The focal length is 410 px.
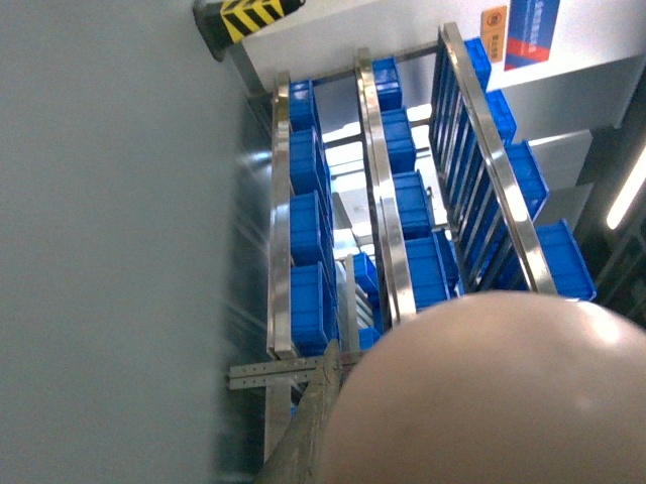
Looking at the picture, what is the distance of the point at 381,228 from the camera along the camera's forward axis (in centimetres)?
190.4

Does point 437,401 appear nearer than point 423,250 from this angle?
Yes

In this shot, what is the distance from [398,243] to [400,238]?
0.028 meters

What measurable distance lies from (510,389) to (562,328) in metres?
0.017

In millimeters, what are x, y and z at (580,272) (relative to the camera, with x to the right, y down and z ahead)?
(986, 87, 1604)

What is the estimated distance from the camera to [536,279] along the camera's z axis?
1.570 m

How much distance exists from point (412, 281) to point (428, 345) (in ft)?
5.596

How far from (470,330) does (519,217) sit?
5.975ft

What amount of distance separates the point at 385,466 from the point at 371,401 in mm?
12

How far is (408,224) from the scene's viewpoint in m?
1.920

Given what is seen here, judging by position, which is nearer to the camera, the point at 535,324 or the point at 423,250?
the point at 535,324

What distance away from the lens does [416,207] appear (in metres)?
1.963

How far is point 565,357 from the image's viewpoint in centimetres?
7.2

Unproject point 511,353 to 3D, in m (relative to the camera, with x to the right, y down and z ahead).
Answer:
(0.033, 0.019, 0.075)

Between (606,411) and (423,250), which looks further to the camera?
(423,250)

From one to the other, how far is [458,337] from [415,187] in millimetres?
2009

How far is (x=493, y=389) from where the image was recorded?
72mm

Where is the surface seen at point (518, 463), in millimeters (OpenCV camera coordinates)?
(30, 35, 65)

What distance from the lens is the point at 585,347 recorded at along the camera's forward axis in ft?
0.240

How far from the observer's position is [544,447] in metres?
0.065

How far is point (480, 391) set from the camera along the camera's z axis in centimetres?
7.2
